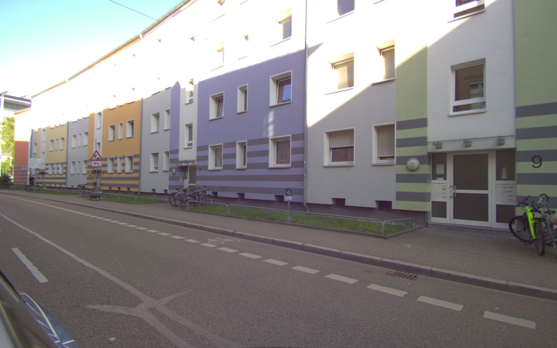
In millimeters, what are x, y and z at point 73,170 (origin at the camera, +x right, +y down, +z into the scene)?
(-21834, -289, 31461)

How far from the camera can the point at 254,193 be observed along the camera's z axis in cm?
1360

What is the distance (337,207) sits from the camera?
36.2ft

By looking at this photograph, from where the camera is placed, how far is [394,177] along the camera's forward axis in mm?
9384

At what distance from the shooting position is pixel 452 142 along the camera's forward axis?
27.5ft

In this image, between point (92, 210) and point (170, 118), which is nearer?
point (92, 210)

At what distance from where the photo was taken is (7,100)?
7307 centimetres

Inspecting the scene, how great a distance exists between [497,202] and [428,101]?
132 inches

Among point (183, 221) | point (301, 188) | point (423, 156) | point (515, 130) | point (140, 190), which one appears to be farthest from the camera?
point (140, 190)

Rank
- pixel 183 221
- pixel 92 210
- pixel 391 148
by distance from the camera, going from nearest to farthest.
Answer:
pixel 391 148, pixel 183 221, pixel 92 210

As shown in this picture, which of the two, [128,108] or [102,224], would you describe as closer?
[102,224]

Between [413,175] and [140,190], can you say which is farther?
[140,190]

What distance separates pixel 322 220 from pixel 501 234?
482 cm

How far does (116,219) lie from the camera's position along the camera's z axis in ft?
37.4

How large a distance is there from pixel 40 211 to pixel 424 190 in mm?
15966

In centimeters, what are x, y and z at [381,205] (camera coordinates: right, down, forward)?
(370, 109, 994)

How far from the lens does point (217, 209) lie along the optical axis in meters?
12.8

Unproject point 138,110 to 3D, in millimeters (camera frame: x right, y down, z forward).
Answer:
(-10439, -4688, 22298)

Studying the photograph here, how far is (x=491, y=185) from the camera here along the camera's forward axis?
8.06 metres

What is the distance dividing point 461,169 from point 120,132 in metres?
24.6

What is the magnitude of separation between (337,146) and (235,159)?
564cm

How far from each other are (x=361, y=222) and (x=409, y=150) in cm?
270

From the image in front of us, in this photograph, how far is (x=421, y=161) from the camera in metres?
8.84
